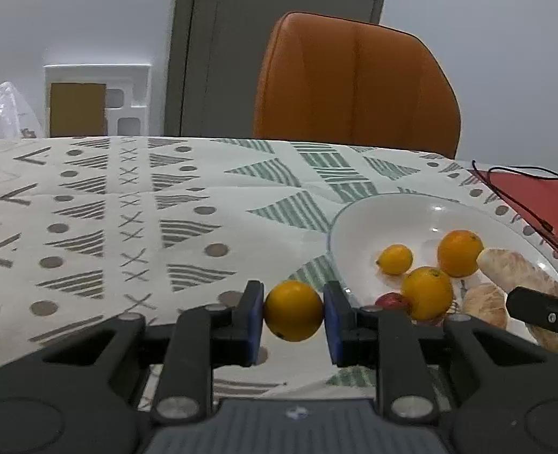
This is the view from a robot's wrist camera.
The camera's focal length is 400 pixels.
In the actual world, the spot at (142, 89) is how far from the spot at (180, 51)? Use millimeters. Leave out the unit. Answer: 221
Say the depth of the spot at (43, 285). Use millimeters. Leave out the unit. Answer: 234
What's the z-distance of the spot at (69, 438) from the camera? Use millimeters. Leave out the unit. Answer: 50
Quick one: the spot at (421, 309) or the spot at (357, 195), which is farther out from the camera? Answer: spot at (357, 195)
For this image, determine the depth of the spot at (180, 51). Use millimeters. Leave out the unit. Answer: 1485
Could you estimate how far the spot at (142, 89) is from the camera? Use millimeters. Leave out the unit. Answer: 1514
distance from camera to the spot at (129, 20)? Use millimeters. Leave out the unit. Answer: 1358
